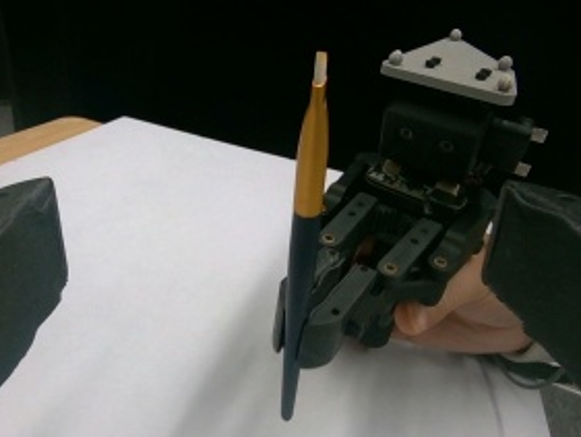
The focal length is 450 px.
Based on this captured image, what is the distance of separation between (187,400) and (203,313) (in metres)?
0.072

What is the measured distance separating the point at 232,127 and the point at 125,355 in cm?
82.4

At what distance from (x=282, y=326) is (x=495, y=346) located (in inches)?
6.59

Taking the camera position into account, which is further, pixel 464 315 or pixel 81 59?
pixel 81 59

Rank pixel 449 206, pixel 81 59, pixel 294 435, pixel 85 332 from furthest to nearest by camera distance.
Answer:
pixel 81 59 → pixel 85 332 → pixel 294 435 → pixel 449 206

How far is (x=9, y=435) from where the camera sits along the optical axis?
0.666ft

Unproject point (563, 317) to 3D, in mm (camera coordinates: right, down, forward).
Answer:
(44, 16, 77)

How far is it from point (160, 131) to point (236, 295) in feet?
1.140

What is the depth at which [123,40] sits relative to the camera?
1.091 metres

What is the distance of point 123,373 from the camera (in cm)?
24.8

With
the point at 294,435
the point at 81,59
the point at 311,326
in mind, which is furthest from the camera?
the point at 81,59

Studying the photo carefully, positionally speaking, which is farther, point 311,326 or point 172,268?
point 172,268

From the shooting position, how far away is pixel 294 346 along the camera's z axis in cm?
15.2

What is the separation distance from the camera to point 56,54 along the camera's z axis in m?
1.213

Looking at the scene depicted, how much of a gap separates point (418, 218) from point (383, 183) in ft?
0.075

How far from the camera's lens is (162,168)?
495 millimetres

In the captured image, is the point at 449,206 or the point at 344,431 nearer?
the point at 449,206

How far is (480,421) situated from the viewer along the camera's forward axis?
271mm

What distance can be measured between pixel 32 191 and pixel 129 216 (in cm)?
34.3

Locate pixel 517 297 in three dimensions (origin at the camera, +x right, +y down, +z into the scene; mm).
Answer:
(41, 14, 87)

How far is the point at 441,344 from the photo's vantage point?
0.279 metres

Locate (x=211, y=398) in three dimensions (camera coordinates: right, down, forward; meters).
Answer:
(-0.044, 0.100, 0.246)

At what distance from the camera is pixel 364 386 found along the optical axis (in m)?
0.277
